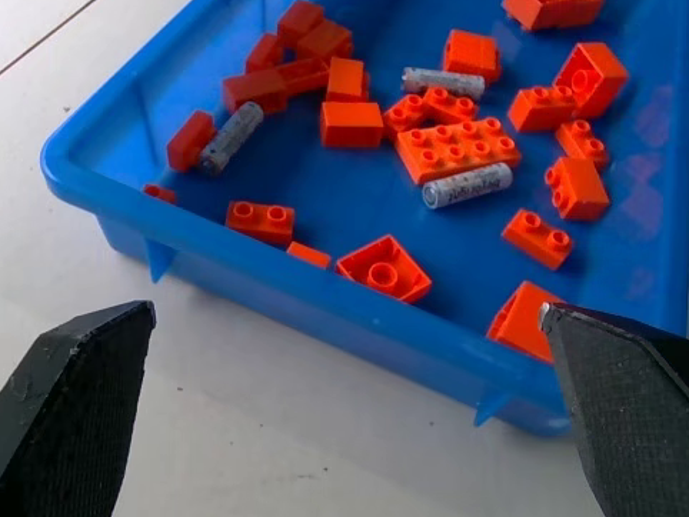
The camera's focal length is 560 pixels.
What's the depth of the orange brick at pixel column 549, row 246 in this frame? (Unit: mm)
About 255 millimetres from the camera.

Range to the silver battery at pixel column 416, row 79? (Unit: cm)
About 30.6 centimetres.

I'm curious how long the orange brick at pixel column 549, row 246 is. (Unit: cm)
Maybe 3.0 centimetres.

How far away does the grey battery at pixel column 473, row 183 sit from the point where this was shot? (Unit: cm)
Somewhere near 26.7 centimetres.

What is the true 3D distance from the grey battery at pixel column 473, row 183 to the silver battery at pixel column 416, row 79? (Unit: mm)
Approximately 78 millimetres.

